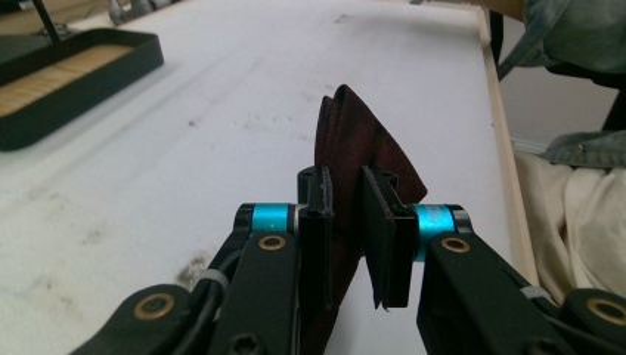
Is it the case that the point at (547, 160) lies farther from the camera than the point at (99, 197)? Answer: yes
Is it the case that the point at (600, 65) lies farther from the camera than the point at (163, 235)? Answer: yes
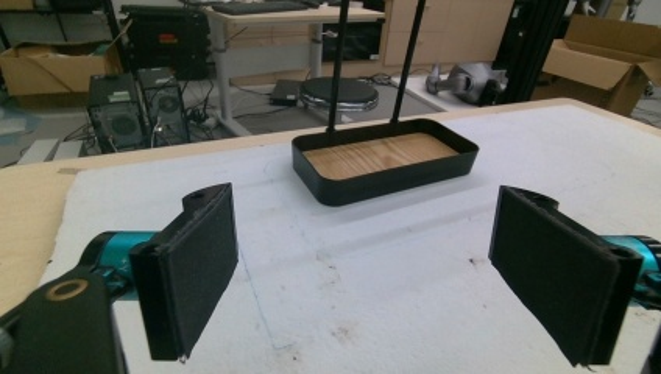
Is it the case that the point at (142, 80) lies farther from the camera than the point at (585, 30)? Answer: no
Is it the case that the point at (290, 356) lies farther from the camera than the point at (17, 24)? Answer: no
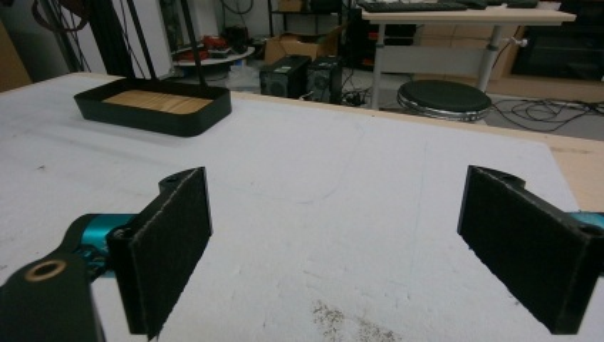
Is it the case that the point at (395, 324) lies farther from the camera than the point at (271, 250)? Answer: no
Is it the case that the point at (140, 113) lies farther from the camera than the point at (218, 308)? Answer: yes
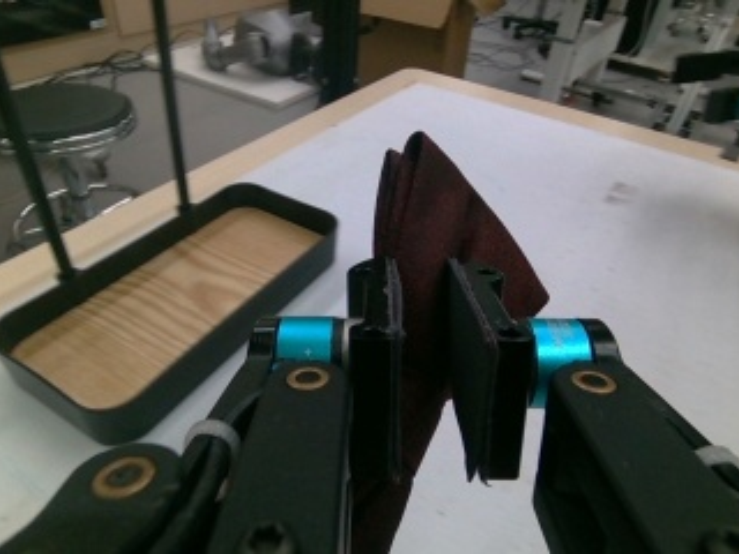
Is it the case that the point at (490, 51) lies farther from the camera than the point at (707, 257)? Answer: yes
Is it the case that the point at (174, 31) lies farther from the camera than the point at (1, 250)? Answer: yes
